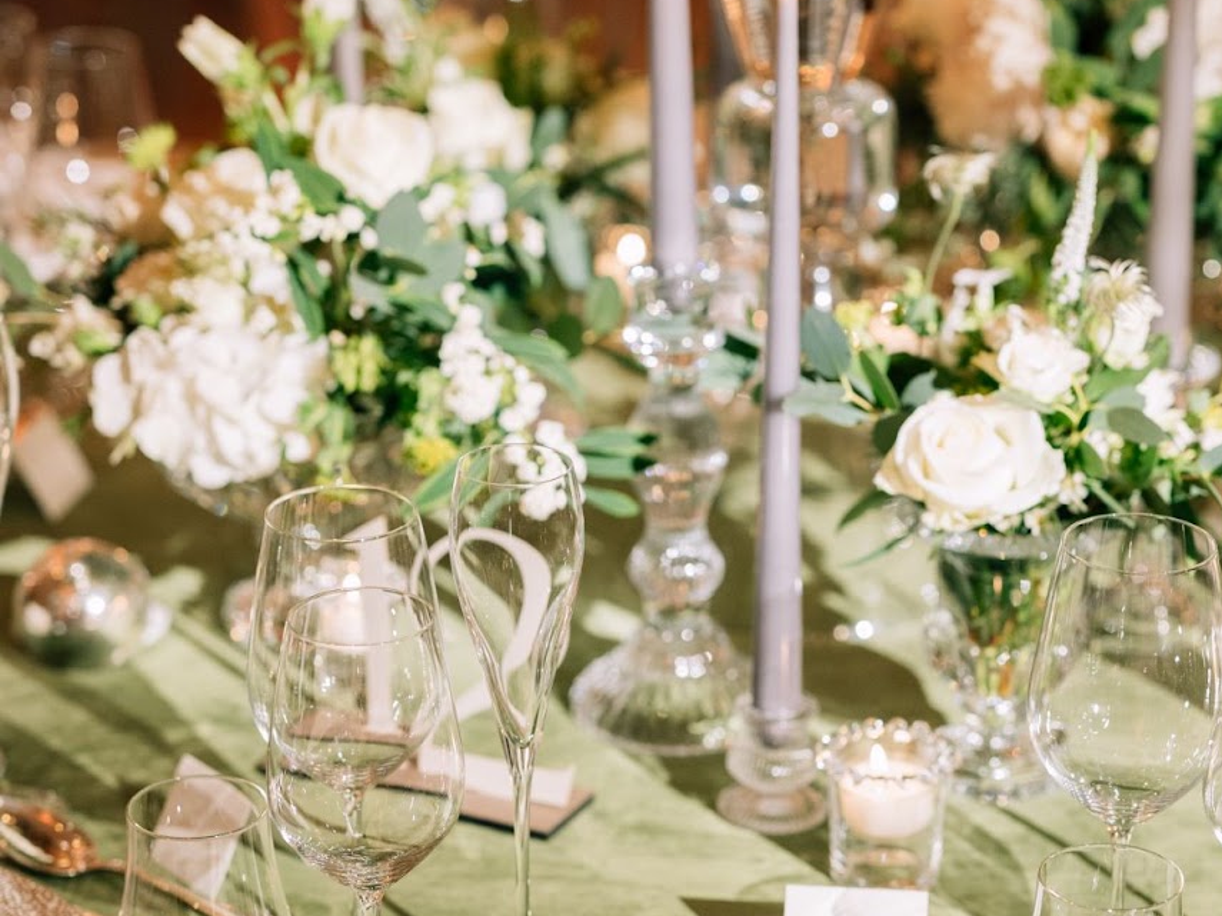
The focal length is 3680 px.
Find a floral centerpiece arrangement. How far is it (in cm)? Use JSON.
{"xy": [1022, 443], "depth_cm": 158.3}
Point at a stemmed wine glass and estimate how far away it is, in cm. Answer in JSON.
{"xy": [519, 676], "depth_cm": 150.4}
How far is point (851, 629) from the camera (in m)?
1.85
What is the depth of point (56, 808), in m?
1.67
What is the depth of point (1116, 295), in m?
1.61
